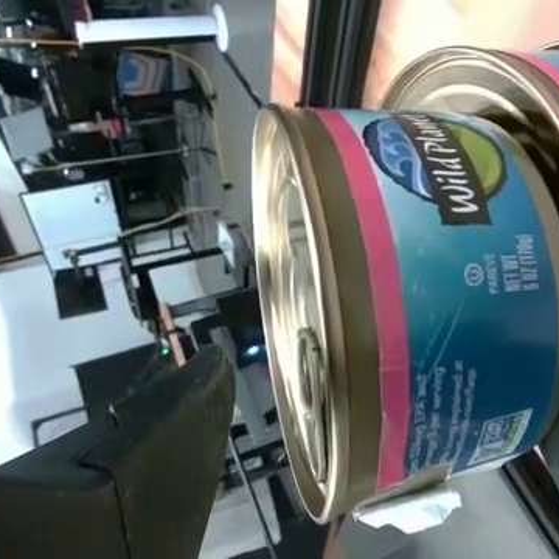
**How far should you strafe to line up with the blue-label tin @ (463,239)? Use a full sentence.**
Laterally, the blue-label tin @ (463,239) lies away from the gripper tips by 11 millimeters right.

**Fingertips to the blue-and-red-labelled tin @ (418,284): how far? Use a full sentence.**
The blue-and-red-labelled tin @ (418,284) lies roughly 37 millimeters from the fingertips.

